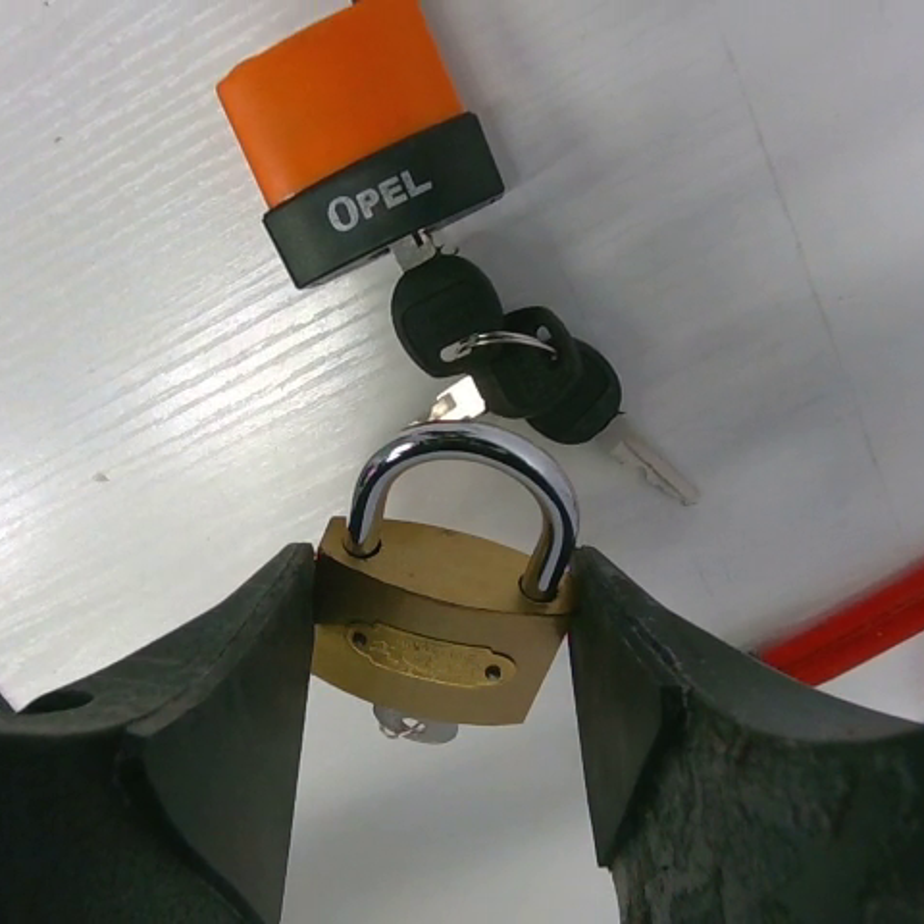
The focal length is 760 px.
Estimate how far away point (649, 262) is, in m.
0.16
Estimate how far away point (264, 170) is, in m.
0.14
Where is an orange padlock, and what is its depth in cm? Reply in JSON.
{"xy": [366, 153], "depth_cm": 13.7}
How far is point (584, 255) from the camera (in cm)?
16.4
